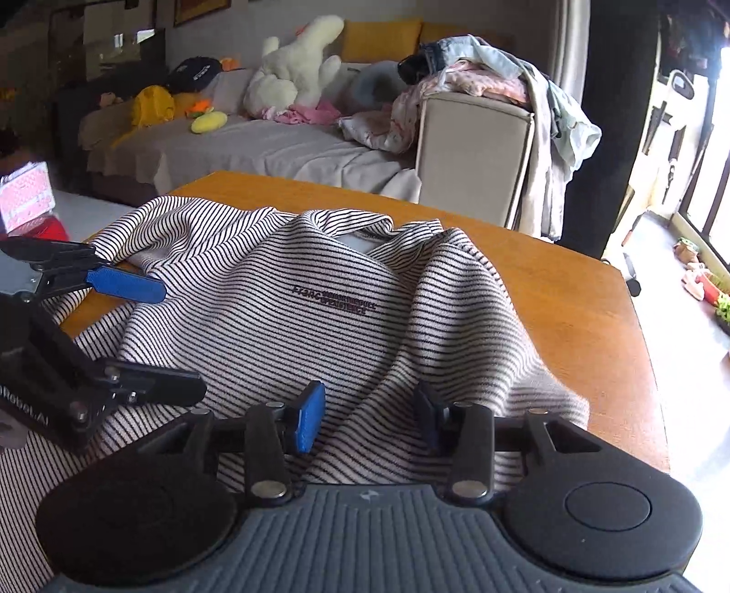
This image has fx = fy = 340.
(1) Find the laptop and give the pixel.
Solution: laptop not visible
(2) Tell me the distance from the camera to the wooden table at (570, 292). In inches, please. Number only.
Solution: 10.7
